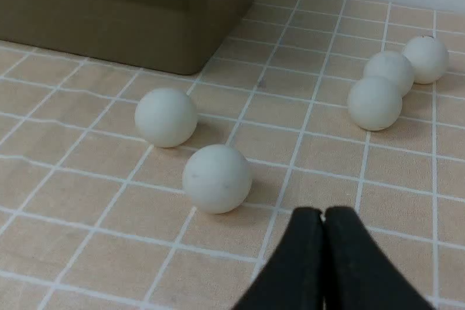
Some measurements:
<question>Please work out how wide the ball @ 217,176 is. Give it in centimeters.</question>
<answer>3.9</answer>
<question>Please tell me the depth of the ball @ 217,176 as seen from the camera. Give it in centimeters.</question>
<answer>30.7</answer>
